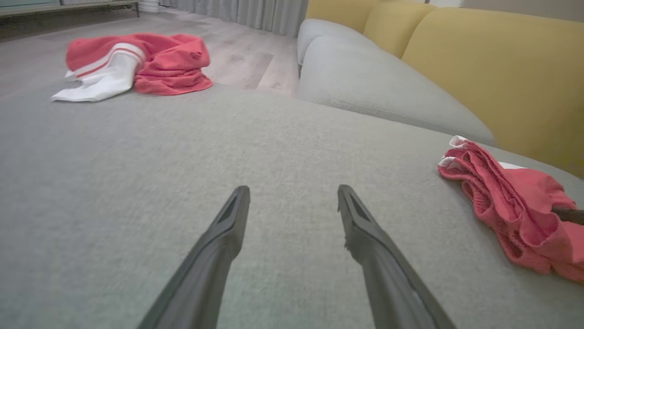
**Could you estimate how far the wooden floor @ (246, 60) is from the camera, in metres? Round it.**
about 1.83 m

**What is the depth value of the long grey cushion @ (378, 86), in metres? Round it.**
about 0.64 m

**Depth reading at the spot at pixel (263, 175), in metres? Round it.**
about 0.21 m

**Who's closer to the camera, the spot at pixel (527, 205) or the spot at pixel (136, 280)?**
the spot at pixel (136, 280)

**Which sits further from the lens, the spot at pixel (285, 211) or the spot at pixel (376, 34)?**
the spot at pixel (376, 34)

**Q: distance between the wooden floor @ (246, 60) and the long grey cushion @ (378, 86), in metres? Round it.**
about 1.51 m

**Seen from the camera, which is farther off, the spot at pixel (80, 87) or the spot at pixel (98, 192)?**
the spot at pixel (80, 87)

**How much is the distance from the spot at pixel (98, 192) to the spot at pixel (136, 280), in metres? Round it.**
about 0.08 m

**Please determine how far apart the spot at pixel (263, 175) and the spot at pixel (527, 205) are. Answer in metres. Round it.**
about 0.23 m

